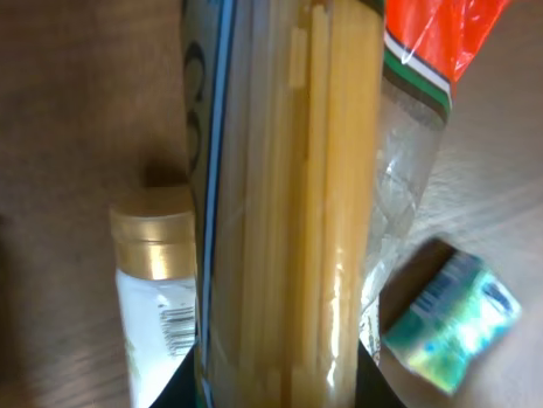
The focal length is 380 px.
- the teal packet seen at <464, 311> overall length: 7.3 cm
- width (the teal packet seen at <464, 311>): 5.0 cm
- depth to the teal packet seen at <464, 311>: 21.6 cm
